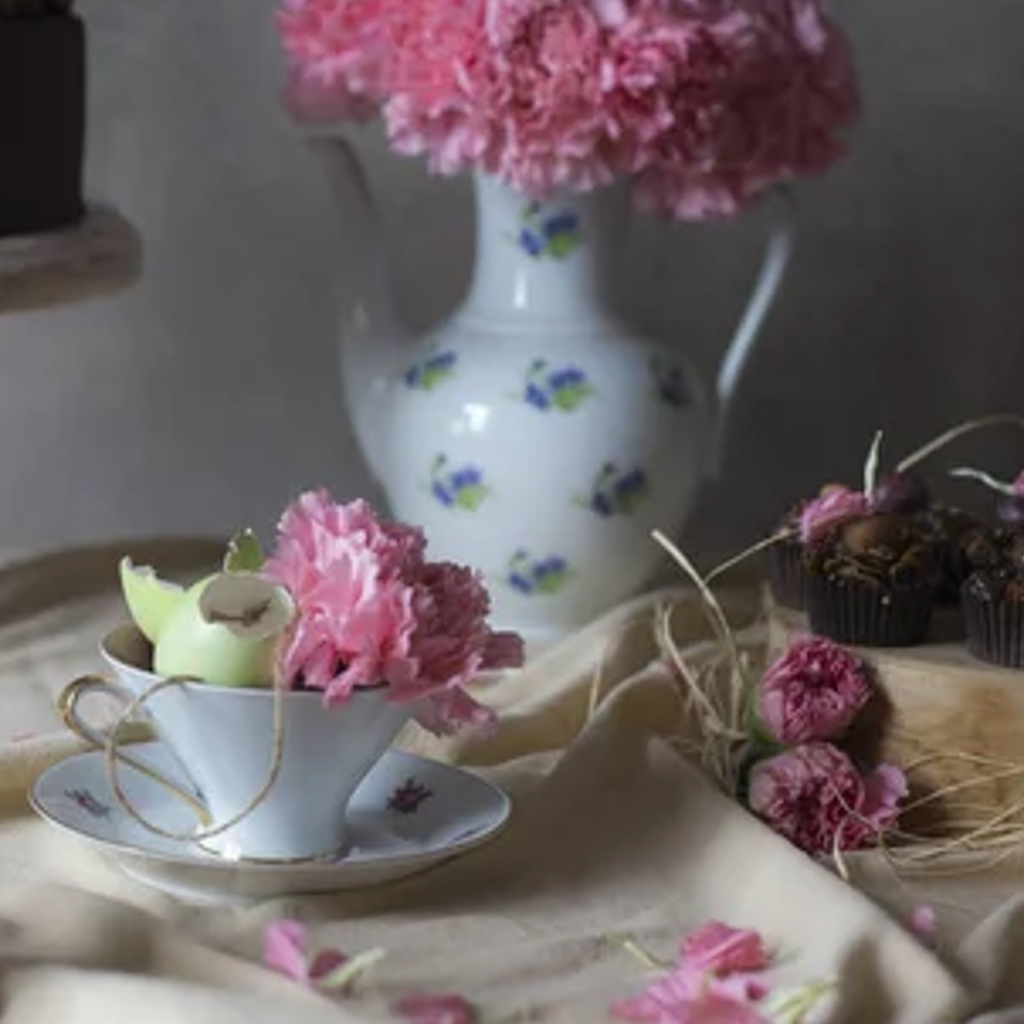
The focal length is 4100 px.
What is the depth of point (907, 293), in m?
1.735
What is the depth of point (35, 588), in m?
1.553
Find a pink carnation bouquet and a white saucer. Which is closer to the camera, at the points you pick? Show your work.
Pink carnation bouquet: pixel (571, 42), depth ~ 140.9 cm
White saucer: pixel (374, 818), depth ~ 121.4 cm
Comparison: 121.4 < 140.9
Closer: white saucer
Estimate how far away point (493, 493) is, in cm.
146.6
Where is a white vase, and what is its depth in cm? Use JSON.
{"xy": [534, 401], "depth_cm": 146.1}
